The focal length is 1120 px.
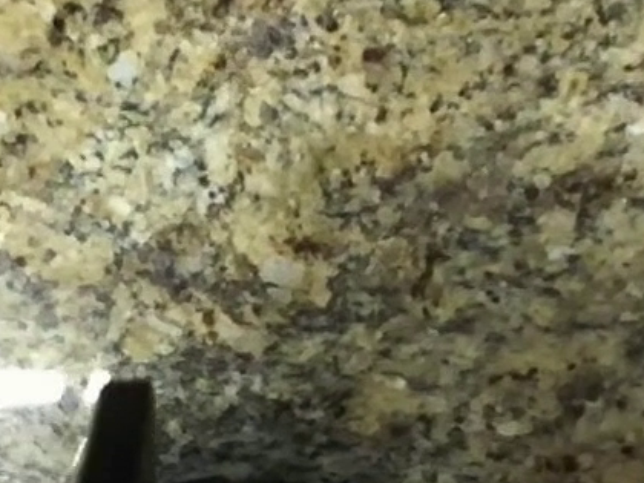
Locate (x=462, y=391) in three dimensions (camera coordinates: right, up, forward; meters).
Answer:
(0.054, -0.058, 0.434)

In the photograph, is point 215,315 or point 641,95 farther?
point 215,315

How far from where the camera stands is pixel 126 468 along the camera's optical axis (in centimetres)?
12.8

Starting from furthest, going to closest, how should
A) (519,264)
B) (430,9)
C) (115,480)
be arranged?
(519,264) → (430,9) → (115,480)

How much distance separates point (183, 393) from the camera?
0.441 meters

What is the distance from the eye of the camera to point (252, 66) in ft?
1.310

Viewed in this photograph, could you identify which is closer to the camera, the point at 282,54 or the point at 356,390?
the point at 282,54

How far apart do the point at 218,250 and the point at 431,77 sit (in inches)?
3.95

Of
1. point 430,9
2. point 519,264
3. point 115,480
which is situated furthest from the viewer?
point 519,264

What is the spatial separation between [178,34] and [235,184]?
57 millimetres

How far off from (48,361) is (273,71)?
14.7 cm

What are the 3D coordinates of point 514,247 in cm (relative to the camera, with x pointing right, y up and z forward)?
(7.0, -0.3, 41.5)

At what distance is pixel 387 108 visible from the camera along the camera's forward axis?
401 mm

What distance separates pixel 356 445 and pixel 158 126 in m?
0.147

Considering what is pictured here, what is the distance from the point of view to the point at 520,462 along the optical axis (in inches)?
17.42

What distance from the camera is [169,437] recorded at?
44.8 centimetres

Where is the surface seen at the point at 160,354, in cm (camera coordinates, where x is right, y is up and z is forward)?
(-6.4, -4.5, 43.7)

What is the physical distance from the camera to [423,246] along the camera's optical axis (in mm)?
417

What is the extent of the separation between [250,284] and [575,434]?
0.139m

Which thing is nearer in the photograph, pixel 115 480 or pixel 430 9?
pixel 115 480

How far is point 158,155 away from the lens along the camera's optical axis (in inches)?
16.18

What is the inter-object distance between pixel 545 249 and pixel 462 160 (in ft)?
0.149

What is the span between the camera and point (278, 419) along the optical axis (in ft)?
1.452
